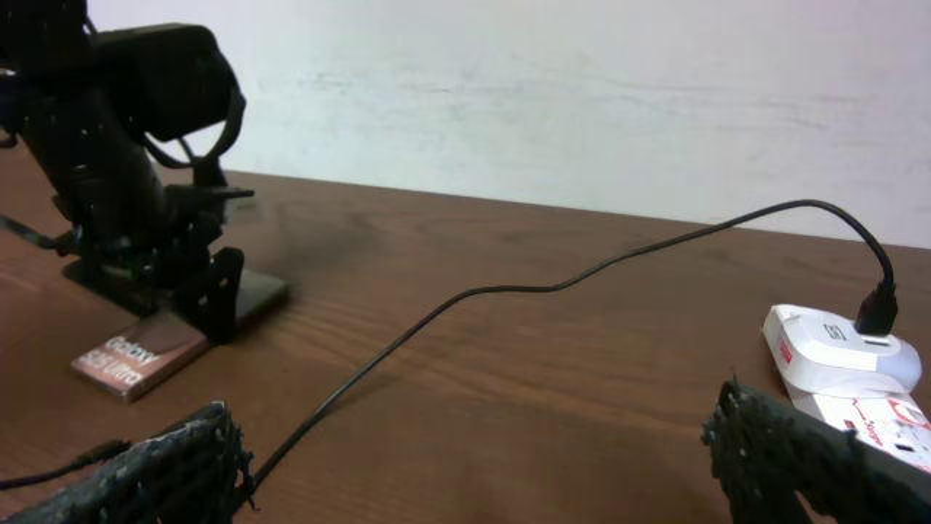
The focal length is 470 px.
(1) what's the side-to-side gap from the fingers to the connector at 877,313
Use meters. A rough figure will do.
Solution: 0.26 m to the right.
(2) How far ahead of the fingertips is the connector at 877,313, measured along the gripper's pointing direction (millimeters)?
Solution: 179 mm.
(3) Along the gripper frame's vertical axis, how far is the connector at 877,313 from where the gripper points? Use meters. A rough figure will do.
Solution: 0.08 m down.
